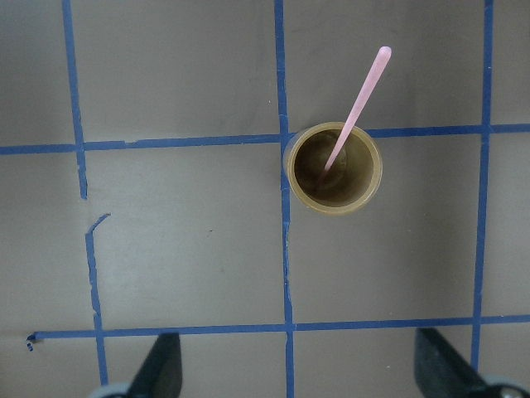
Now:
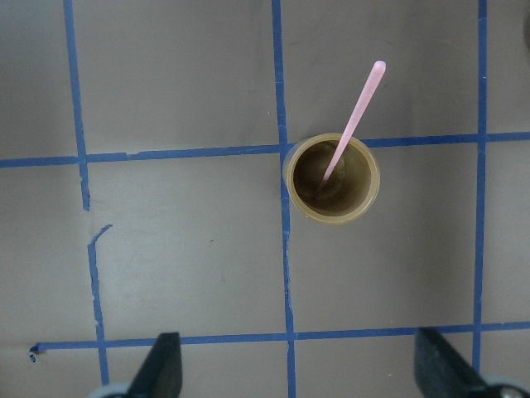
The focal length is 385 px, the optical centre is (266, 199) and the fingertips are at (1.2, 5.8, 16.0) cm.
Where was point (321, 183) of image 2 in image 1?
[322, 173]
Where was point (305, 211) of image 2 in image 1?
[306, 201]
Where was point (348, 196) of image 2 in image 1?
[349, 187]
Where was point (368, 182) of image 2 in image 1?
[370, 172]
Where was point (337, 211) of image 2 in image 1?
[338, 201]
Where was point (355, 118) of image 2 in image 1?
[358, 106]
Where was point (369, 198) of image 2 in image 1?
[371, 189]
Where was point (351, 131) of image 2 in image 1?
[354, 120]
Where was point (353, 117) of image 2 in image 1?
[356, 105]
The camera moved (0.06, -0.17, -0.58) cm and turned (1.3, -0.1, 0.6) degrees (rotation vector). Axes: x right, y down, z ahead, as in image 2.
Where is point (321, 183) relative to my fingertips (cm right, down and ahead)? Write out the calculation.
Match in image 1: (322, 173)
Lens distortion: small
Without the rotation = (322, 173) rotated by (-1.3, 0.1, -0.6) degrees = (322, 181)
Disparity in y = 181 - 183 = -2 px, too small to triangulate
Depth by eye ≈ 41.4 cm
Right of the camera = (x - centre x) × depth / focal length = (321 - 266) × 41.4 / 385 = 5.9 cm
Down from the camera = (y - centre y) × depth / focal length = (183 - 199) × 41.4 / 385 = -1.7 cm
Offset = (right, down, depth) - fingertips = (5.9, -1.7, 41.4) - (1.2, 5.8, 16.0) = (4.7, -7.5, 25.4) cm
If I closed now, would that point be between the fingertips? no
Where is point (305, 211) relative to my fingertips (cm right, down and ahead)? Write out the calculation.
Match in image 1: (306, 201)
Lens distortion: small
Without the rotation = (306, 201) rotated by (-1.3, 0.1, -0.6) degrees = (307, 209)
Disparity in x = 307 - 305 = 2 px, too small to triangulate
Depth by eye ≈ 34.5 cm
Right of the camera = (x - centre x) × depth / focal length = (305 - 266) × 34.5 / 385 = 3.5 cm
Down from the camera = (y - centre y) × depth / focal length = (211 - 199) × 34.5 / 385 = 1.1 cm
Offset = (right, down, depth) - fingertips = (3.5, 1.1, 34.5) - (1.2, 5.8, 16.0) = (2.3, -4.7, 18.5) cm
If I closed now, would that point be between the fingertips? no
